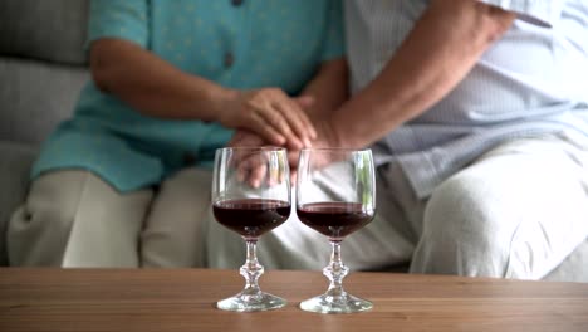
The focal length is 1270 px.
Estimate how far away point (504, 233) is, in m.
1.43
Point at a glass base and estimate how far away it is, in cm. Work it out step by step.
Position in the image: (251, 302)
Endpoints: (216, 304), (287, 302)
Apparent size = √((287 - 216)² + (304 - 302)²) = 71 px
Actual size ≈ 6.6 cm
Distance = focal length · actual size / apparent size = 1270 · 6.6 / 71 = 118.1 cm
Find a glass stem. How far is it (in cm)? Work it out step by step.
Position in the image: (336, 273)
Endpoints: (336, 240), (336, 299)
Apparent size = 299 - 240 = 59 px
Actual size ≈ 5.6 cm
Distance = focal length · actual size / apparent size = 1270 · 5.6 / 59 = 120.5 cm
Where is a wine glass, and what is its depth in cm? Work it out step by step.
Position in the image: (336, 213)
Endpoints: (336, 149), (336, 312)
Apparent size = 312 - 149 = 163 px
Actual size ≈ 15.4 cm
Distance = focal length · actual size / apparent size = 1270 · 15.4 / 163 = 120.0 cm
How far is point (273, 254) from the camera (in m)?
1.62
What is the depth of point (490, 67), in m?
1.64
